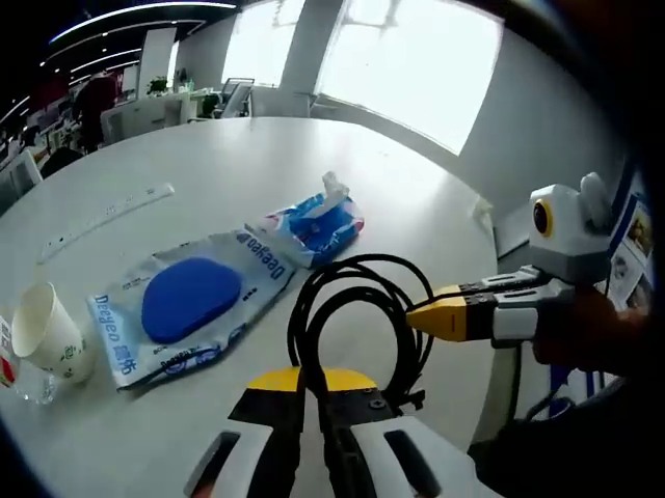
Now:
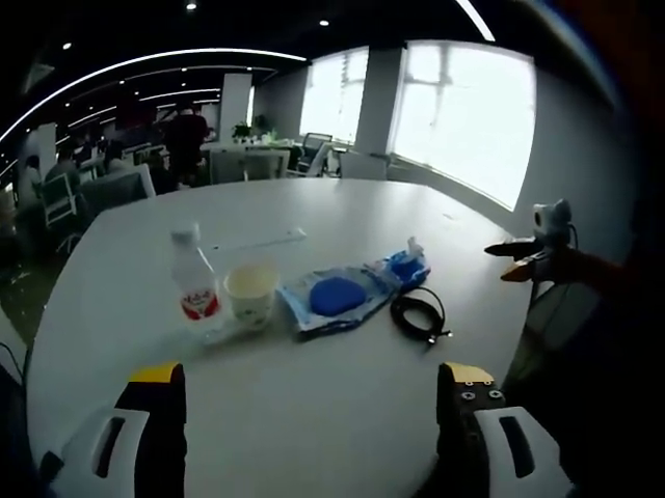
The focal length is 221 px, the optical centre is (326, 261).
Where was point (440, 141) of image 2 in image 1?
[376, 81]
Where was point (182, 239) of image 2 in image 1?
moved
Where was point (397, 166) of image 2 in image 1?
[324, 105]
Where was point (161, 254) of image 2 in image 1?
out of view
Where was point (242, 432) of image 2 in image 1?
out of view
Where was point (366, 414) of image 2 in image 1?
out of view
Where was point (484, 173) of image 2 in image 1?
[426, 115]
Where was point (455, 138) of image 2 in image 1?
[394, 78]
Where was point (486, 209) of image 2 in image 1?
[427, 151]
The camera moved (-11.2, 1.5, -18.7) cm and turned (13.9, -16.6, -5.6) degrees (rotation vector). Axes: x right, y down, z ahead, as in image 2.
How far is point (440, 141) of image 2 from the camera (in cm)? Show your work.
Same point in image 1: (376, 81)
Lens distortion: too large to triangulate
Depth ≈ 205.1 cm
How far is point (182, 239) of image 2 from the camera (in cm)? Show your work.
Same point in image 1: it moved, so can't triangulate
Depth ≈ 19.1 cm
